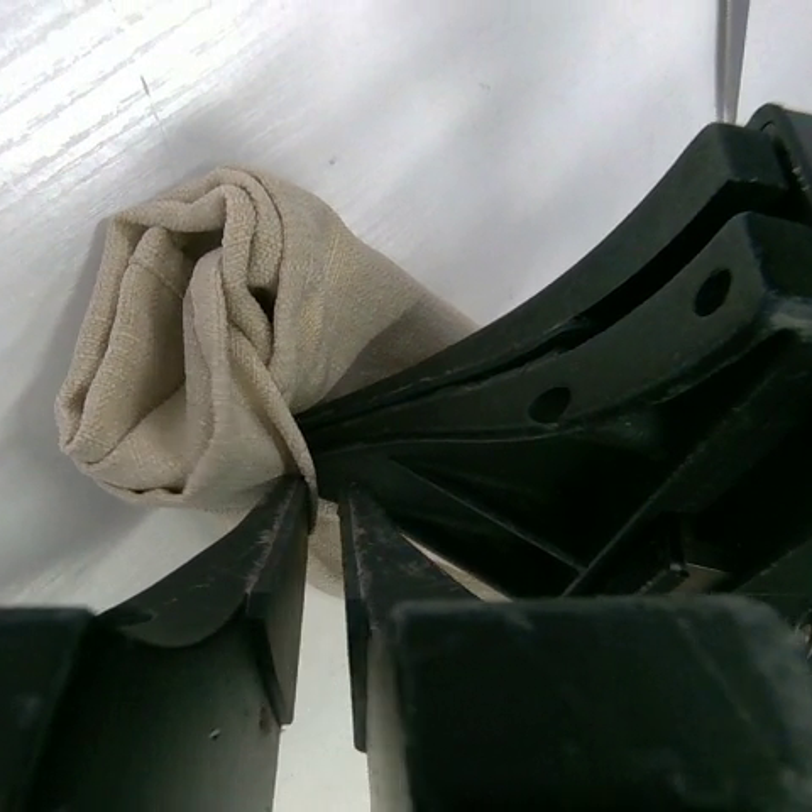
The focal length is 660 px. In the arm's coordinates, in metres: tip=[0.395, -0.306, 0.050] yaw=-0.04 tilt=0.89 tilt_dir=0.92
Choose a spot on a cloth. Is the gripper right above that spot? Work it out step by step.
Cloth: pixel (241, 308)
Where the gripper would land: (250, 454)
Error right in the picture ≈ -0.016 m
Error up in the picture ≈ 0.040 m
Picture right, in the arm's axes = (cos(yaw), sin(yaw)) = (cos(-0.04), sin(-0.04)) = (0.999, -0.040)
Picture up, in the arm's axes = (-sin(yaw), cos(yaw)) = (0.040, 0.999)
Move = error right · picture right + error up · picture up = -0.016 · (0.999, -0.040) + 0.040 · (0.040, 0.999) = (-0.014, 0.041) m
Goal = tip + move = (0.395, -0.306) + (-0.014, 0.041) = (0.381, -0.265) m
Length of the move = √((-0.014)² + 0.041²) = 0.043 m
Lined up (within 0.02 m)? 0.043 ≥ 0.02, so no
